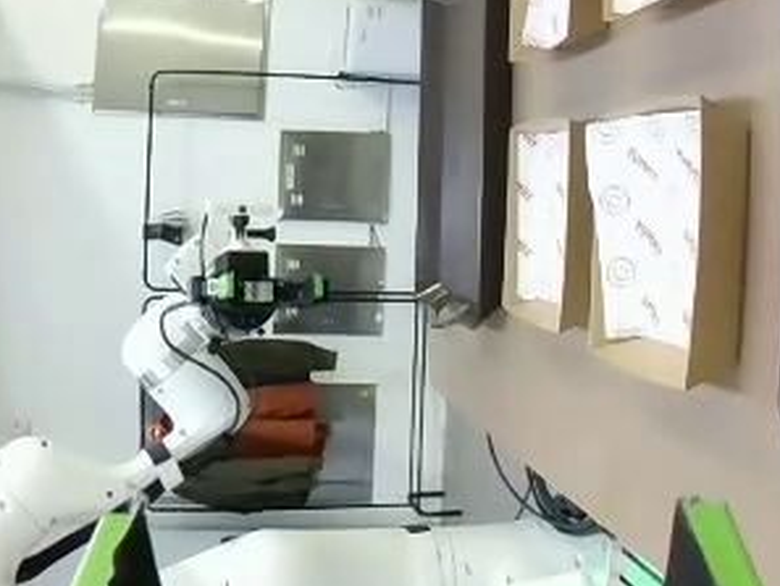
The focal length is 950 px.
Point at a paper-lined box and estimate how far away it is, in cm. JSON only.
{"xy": [550, 214], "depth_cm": 70.6}
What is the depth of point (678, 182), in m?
0.487
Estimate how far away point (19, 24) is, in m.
4.243
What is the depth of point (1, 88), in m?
4.225
